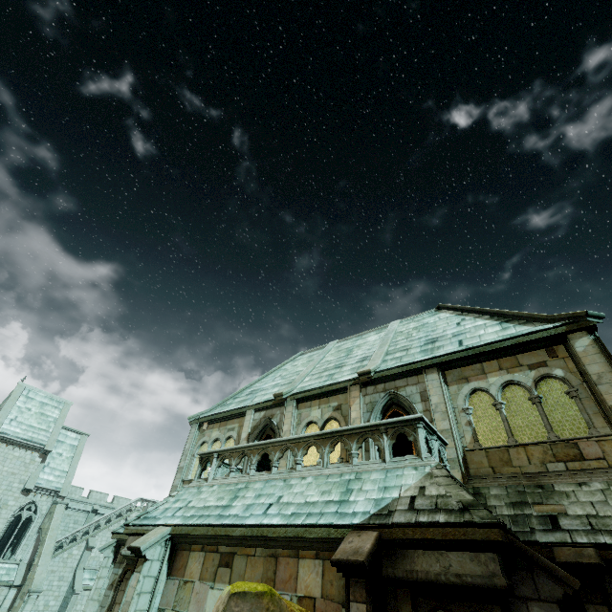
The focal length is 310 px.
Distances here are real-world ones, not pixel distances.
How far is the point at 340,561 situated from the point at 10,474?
3739 cm

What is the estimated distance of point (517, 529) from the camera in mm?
6781

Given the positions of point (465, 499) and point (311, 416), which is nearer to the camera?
point (465, 499)

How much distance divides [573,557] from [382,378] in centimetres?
693

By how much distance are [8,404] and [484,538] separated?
135 feet

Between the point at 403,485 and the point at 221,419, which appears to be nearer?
the point at 403,485

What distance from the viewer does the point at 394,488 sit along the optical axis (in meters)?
7.07

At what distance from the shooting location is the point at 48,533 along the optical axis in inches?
1059

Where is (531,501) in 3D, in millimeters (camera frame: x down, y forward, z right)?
(4691, 7340, 5402)

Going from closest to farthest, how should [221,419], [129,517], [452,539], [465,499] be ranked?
1. [452,539]
2. [465,499]
3. [221,419]
4. [129,517]

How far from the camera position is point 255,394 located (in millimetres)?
17812

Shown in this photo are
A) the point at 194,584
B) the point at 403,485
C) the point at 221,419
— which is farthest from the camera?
the point at 221,419

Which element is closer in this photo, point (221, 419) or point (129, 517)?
point (221, 419)

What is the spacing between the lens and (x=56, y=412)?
33406 millimetres

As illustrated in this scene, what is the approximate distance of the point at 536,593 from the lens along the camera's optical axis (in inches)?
198

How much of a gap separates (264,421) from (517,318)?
11582 millimetres

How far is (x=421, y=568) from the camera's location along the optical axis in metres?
5.58

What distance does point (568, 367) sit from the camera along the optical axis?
894 cm

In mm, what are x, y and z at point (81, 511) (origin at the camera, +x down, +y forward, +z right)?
(22644, 33781, -24755)

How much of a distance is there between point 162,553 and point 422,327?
13708mm

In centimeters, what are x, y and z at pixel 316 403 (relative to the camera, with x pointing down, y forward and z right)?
(431, 1359, 49)

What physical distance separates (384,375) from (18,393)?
3847 cm

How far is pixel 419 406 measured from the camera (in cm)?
1070
